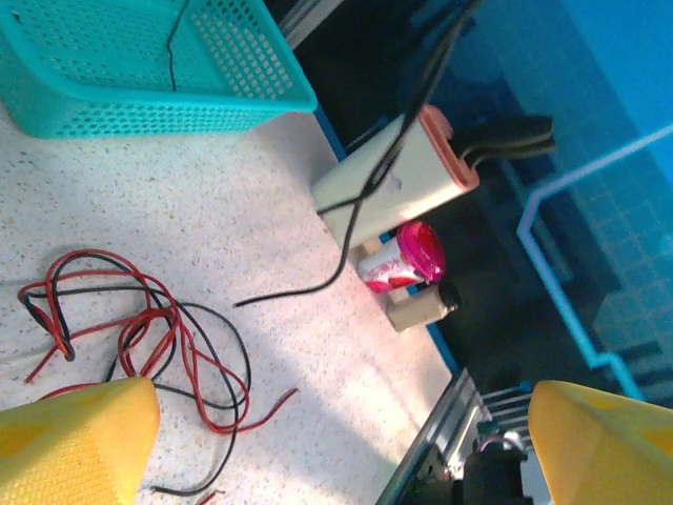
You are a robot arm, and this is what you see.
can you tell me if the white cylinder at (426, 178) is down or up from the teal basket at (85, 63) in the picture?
down

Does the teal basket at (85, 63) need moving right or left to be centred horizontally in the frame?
right

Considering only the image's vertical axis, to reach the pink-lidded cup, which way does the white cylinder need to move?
down

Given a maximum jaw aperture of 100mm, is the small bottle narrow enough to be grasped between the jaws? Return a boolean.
true

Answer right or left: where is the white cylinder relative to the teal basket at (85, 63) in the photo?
right

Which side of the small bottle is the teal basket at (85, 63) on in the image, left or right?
left

